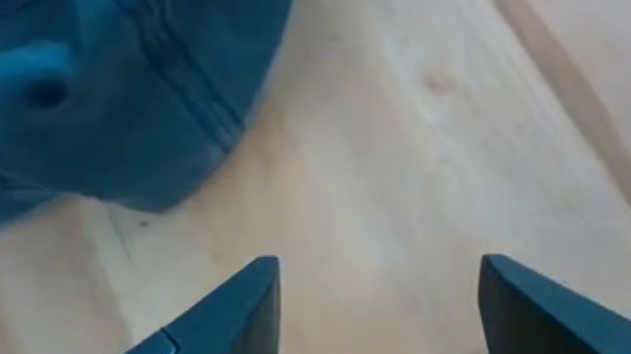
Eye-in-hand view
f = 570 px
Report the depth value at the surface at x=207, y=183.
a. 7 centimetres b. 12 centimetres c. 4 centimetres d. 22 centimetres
d
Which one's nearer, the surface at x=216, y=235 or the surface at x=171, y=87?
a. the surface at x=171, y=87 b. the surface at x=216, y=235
a
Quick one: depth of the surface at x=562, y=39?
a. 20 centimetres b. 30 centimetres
a
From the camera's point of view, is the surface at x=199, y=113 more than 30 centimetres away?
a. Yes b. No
b
